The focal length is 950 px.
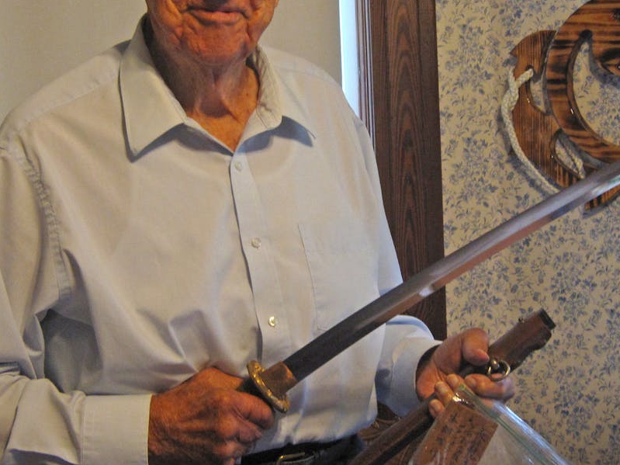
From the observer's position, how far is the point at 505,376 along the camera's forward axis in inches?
49.0

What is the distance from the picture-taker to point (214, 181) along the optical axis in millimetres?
1295

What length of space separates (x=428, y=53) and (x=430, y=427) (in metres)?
1.58

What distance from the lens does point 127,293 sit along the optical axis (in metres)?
1.22

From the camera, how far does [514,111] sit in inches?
102

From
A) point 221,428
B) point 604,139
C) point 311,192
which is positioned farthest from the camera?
point 604,139

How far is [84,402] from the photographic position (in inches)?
46.0

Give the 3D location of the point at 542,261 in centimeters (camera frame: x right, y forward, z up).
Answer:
(65, 265, -8)

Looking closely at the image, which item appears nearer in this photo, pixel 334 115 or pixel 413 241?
pixel 334 115

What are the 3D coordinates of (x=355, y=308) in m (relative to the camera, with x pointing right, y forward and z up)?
(0.07, 1.37, -0.11)

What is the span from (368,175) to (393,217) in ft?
3.61

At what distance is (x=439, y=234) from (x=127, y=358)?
5.03 ft

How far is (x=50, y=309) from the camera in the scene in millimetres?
1244

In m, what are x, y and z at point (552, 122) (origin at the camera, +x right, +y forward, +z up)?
(0.66, 2.57, 0.30)

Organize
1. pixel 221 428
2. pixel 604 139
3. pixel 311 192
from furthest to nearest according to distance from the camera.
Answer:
1. pixel 604 139
2. pixel 311 192
3. pixel 221 428

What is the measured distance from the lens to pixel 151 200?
49.6 inches

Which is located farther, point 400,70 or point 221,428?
point 400,70

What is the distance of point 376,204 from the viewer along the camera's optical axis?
1.51m

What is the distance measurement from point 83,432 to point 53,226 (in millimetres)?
256

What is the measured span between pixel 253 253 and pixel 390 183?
53.8 inches

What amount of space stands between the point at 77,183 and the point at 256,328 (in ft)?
0.99

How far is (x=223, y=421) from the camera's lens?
1.11 meters

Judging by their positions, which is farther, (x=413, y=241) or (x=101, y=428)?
(x=413, y=241)
